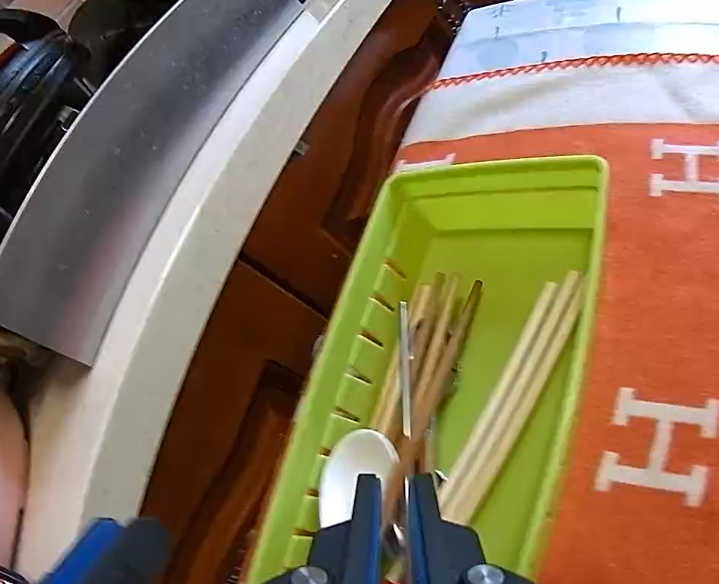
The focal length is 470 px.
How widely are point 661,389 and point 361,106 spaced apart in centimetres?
32.4

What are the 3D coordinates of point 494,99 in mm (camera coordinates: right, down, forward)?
(94, -144, 306)

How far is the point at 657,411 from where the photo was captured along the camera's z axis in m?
0.155

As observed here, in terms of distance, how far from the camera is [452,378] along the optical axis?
0.699 ft

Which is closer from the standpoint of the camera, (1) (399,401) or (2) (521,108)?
(1) (399,401)

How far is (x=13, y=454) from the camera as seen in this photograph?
10.76 inches

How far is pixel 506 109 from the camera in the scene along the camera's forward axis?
0.294 m

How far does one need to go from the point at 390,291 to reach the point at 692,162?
18.4 cm

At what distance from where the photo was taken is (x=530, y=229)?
0.232 meters

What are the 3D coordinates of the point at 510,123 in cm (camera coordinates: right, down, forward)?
(9.8, -11.6, 28.4)

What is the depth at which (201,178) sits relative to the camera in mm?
280

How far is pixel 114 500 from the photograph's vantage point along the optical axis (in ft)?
0.708

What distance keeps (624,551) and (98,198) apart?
337 millimetres

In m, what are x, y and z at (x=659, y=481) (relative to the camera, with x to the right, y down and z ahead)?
(0.118, 0.070, 0.141)

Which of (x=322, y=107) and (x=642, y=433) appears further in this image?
(x=322, y=107)

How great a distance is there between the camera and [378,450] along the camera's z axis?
0.664 ft

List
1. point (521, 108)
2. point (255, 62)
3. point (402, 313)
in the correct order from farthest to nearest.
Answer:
point (255, 62) > point (521, 108) > point (402, 313)

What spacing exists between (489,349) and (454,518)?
0.083 m

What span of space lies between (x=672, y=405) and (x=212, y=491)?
29.2 centimetres

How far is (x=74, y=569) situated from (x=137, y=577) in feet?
0.076

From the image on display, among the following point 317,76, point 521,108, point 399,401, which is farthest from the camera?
point 317,76

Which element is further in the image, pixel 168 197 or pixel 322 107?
pixel 322 107

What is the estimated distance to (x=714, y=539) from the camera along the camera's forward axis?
0.116 m
